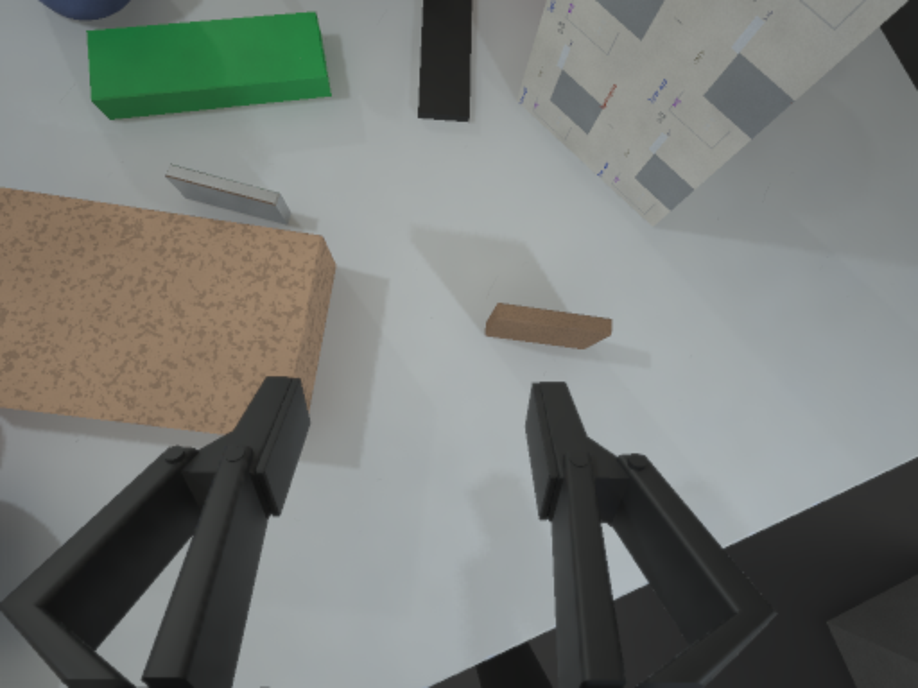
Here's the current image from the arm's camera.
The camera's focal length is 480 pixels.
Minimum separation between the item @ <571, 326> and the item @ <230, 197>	12.4 centimeters
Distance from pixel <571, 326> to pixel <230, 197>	18.8 centimeters
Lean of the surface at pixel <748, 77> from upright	0°
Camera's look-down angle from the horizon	78°
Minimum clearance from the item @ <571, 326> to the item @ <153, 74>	16.5 centimeters
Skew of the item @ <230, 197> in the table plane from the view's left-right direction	14°
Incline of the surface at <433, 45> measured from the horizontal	0°
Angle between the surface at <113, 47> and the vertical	90°
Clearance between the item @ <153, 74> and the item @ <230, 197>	4.7 centimeters
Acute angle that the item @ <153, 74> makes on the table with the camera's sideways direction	11°
